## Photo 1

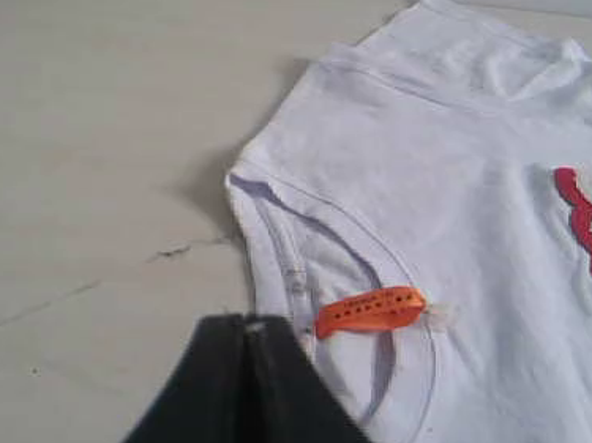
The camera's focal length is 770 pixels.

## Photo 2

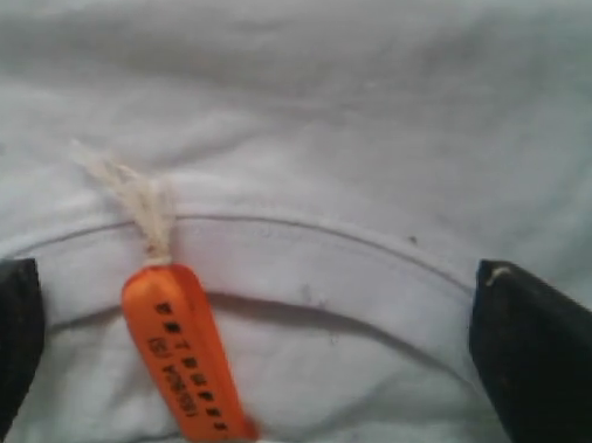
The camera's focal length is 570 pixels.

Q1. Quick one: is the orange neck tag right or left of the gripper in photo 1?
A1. right

